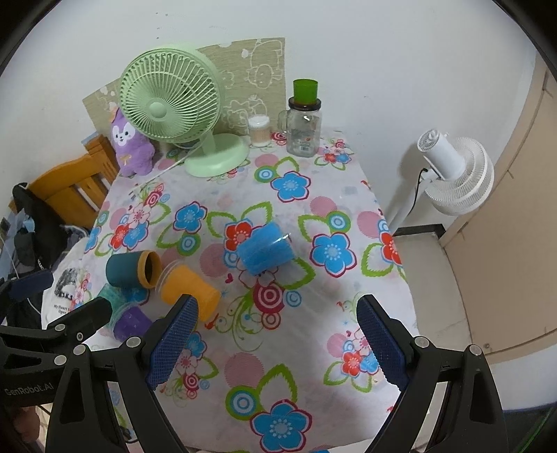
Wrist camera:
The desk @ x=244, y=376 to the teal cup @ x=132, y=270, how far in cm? Straight-line distance, the desk to the teal cup @ x=132, y=270: 24.5 centimeters.
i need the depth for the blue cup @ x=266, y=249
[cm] The distance between the camera and the blue cup @ x=266, y=249 comes out to 30.4 centimeters.
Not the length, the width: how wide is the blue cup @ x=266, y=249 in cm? The blue cup @ x=266, y=249 measures 7.6 centimeters across.
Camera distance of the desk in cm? Measured from the camera, the desk is 26.0 centimeters away.
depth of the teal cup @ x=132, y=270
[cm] In camera coordinates, the teal cup @ x=132, y=270 has a depth of 29.7 centimeters.
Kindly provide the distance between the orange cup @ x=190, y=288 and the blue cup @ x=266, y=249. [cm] Measured in 3D, the distance from the orange cup @ x=190, y=288 to the blue cup @ x=266, y=249 is 12.2 centimeters.
